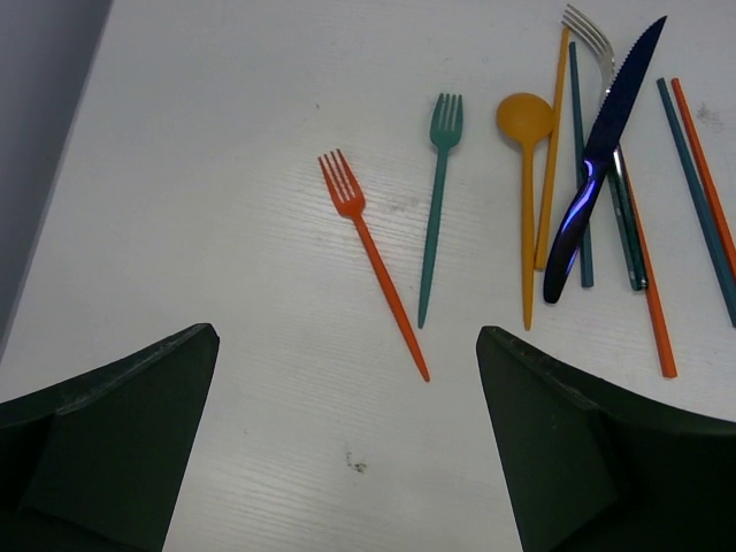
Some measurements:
### How much does the wrist need to advance for the fingertips to be even with the teal fork located at column 445, row 131? Reply in plain English.
Looks like 20.7cm.

### What's the distance to the teal chopstick located at column 714, row 244 from the camera position? Reply in plain English.
Somewhere near 30.6cm.

### so is the dark serrated knife located at column 614, row 112 left of the tool tip or what
No

### Would the hand remain short of the dark serrated knife located at column 614, row 112 following a 50cm forward move along its axis?
No

### sideways move needed to align with the orange chopstick located at column 711, row 194? Reply in plain English.
My estimate is 24.9cm to the right.

### If I wanted my jaws lined up with the teal chopstick located at column 714, row 244, how far would I slide sideways? Reply in plain English.
My estimate is 24.7cm to the right.

### How far should the end effector advance along its axis to be level with the orange chopstick located at column 711, row 194? Reply in plain English.
Approx. 16.5cm.

